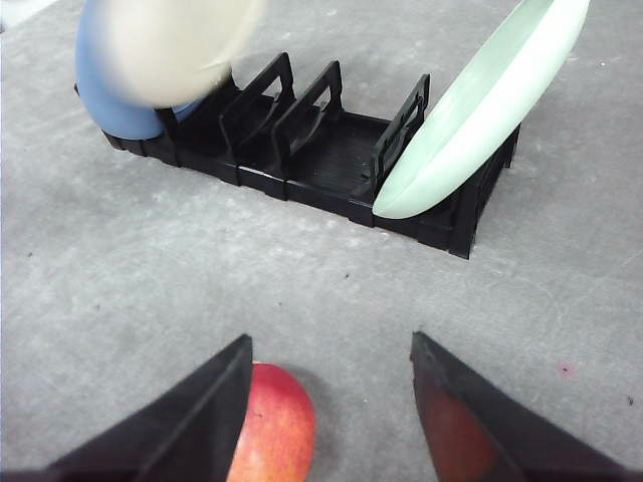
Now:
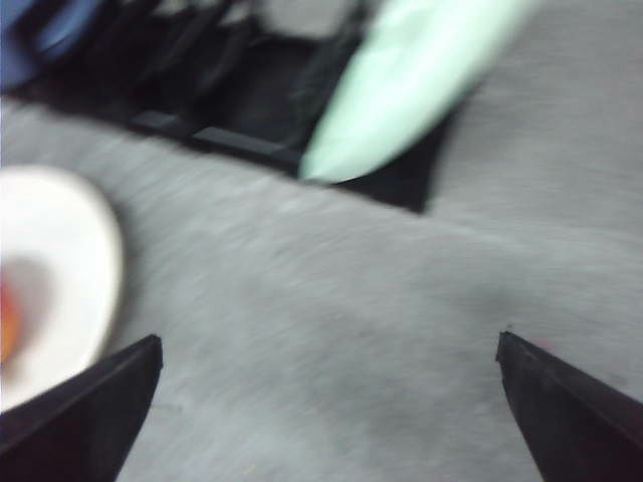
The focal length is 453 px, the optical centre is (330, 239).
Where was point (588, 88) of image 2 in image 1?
[608, 171]
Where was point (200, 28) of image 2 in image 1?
[304, 104]
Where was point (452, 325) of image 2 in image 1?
[488, 344]
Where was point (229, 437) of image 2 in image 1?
hidden
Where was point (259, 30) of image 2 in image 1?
[342, 110]
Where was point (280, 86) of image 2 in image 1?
[354, 152]
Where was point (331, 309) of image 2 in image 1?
[386, 323]
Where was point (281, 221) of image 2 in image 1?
[349, 252]
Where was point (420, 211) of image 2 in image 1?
[464, 253]
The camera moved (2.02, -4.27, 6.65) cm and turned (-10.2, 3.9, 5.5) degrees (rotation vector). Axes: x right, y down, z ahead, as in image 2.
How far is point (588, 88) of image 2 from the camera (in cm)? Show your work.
Same point in image 1: (608, 171)
Lens distortion: small
With the camera's turn undone = (608, 171) rotated by (10.2, -3.9, -5.5) degrees = (568, 64)
Shift in y = 64 - 88 = -24 px
Pixels from centre = 64 - 239 = -175 px
Depth = (focal length * move down - pixels from centre * move ahead) / shift = (453 * (-4.27) - (-175) * 6.65) / (-24) = (-1934.31 - (-1163.75)) / (-24) = -770.56 / (-24) = 32.1 cm
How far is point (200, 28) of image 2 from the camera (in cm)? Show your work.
Same point in image 1: (304, 104)
Lens distortion: small
With the camera's turn undone = (304, 104) rotated by (10.2, -3.9, -5.5) degrees = (252, 14)
Shift in x = 252 - 200 = 52 px
Pixels from centre = 252 - 330 = -78 px
Depth = (focal length * move right - pixels from centre * move ahead) / shift = (453 * 2.02 - (-78) * 6.65) / 52 = (915.06 - (-518.7)) / 52 = 1433.76 / 52 = 27.6 cm
